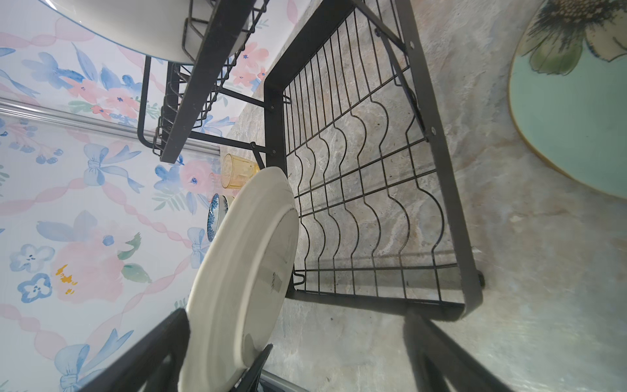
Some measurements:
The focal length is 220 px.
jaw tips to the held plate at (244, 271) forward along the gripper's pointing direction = 45 mm
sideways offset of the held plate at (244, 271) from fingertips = left by 32 mm
